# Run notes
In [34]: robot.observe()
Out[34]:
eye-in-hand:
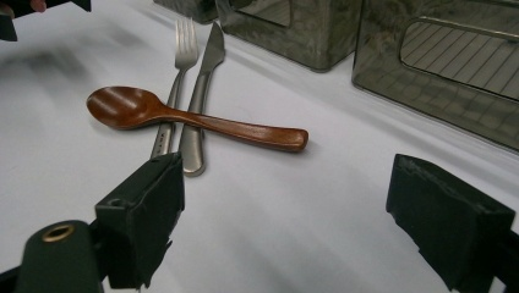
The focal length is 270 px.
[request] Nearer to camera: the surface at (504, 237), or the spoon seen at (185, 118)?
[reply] surface at (504, 237)
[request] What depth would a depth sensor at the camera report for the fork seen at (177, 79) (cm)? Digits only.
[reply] 24.2
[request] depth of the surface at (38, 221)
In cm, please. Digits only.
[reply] 16.2
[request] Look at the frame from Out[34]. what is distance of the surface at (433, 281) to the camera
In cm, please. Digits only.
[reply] 11.4
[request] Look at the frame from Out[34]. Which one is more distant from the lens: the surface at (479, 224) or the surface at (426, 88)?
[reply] surface at (426, 88)
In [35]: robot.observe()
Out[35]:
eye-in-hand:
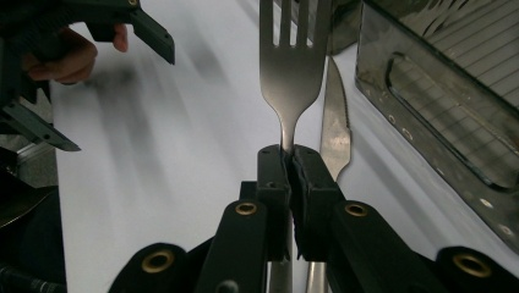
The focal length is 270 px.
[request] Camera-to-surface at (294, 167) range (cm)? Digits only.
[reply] 9.2
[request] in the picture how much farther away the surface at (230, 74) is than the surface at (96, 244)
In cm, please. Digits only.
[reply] 4.3
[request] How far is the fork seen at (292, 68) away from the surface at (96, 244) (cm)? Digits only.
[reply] 20.4
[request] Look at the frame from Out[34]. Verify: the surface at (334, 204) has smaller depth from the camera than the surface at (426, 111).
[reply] Yes
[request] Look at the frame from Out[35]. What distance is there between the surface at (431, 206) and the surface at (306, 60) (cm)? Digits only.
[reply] 12.6
